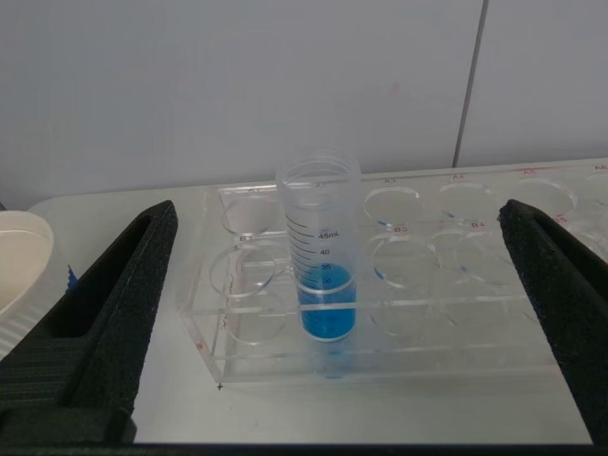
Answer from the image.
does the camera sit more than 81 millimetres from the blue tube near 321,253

yep

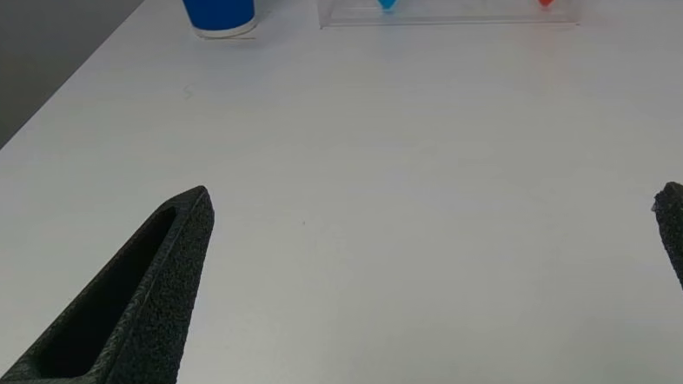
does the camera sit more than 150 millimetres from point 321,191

yep

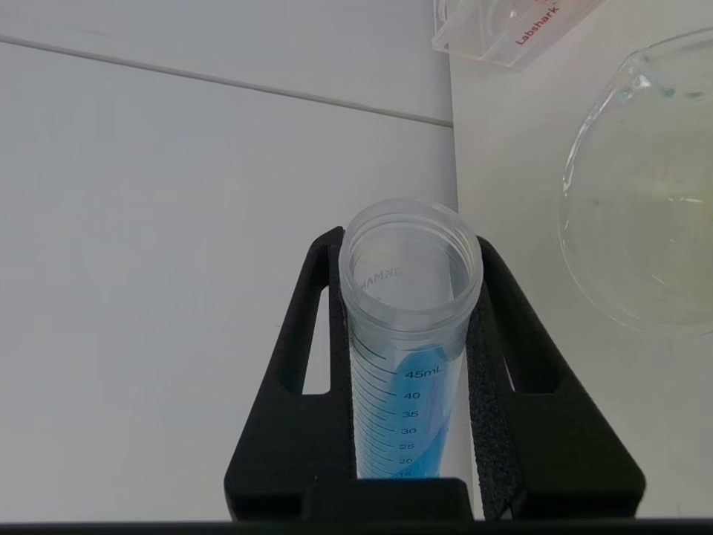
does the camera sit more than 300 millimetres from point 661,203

nope

